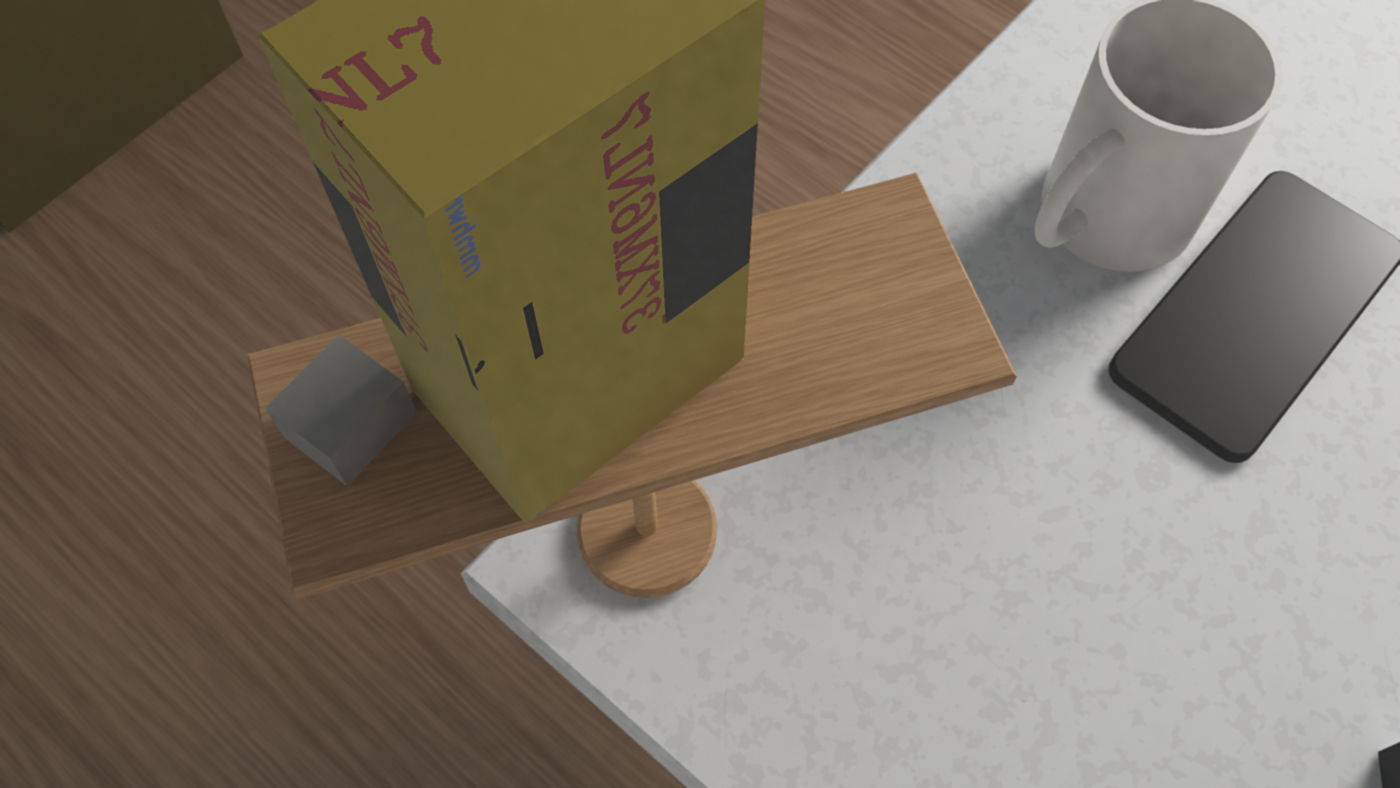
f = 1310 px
Q: Which one is farther, camera-wise: the mug @ (1149, 155) or the box @ (539, 207)? Tell me briefly.
A: I think the mug.
Q: Would you say the point at (801, 408) lies more than 200 mm from where the camera is? Reply YES or NO.
A: YES
Q: In this picture, how far from the camera is the phone @ (1256, 315)? In millimeters, please. Tell me briefly.
A: Maybe 631 mm.
Q: Give the depth of the block @ (342, 409) relative to the camera. In millimeters, please. Tell me briefly.
A: It's about 413 mm away.
Q: I'd like the distance from the camera to the point at (1047, 136). In millimeters, please. Tell me briefly.
A: Somewhere near 689 mm.
Q: Find the difference in distance from the camera, the point at (309, 655) versus the point at (1126, 271). In millimeters, please. Tell me briefly.
A: Around 774 mm deeper.
Q: What's the as-the-crow-flies distance from the point at (1064, 263) to the phone @ (1256, 315)? In millimeters, please. Tell me briefly.
A: Approximately 93 mm.
Q: Can you measure the block @ (342, 409) to the box @ (539, 207)? In millimeters, please. Tell me briefly.
A: It's about 151 mm.
